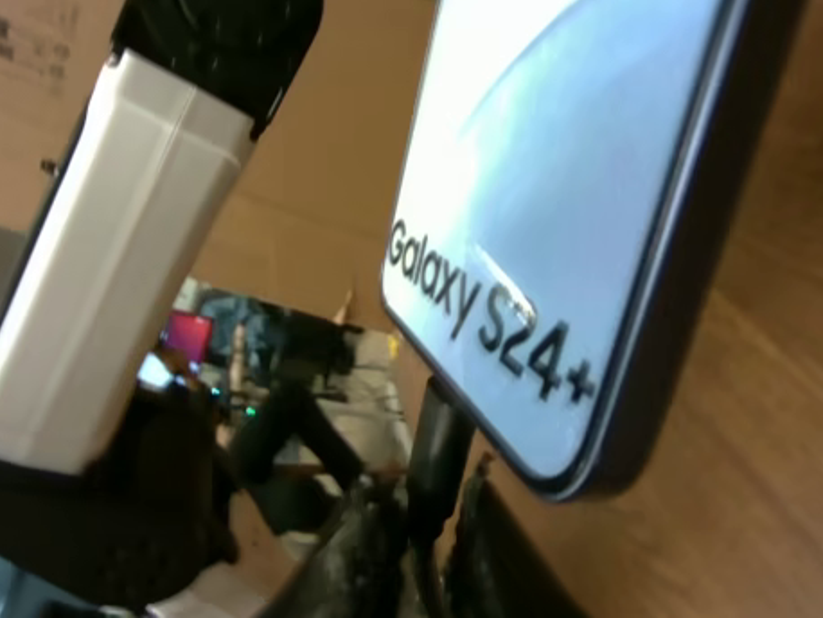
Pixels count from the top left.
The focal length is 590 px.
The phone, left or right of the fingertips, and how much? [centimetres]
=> 1.7 to the right
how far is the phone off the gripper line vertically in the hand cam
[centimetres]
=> 6.6 up
